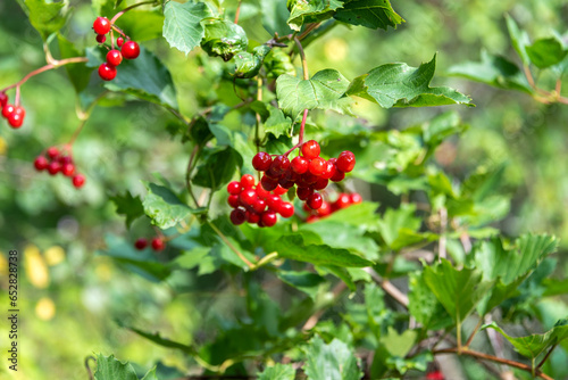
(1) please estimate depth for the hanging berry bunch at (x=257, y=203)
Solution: ~429mm
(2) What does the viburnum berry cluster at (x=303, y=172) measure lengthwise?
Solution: ~47mm
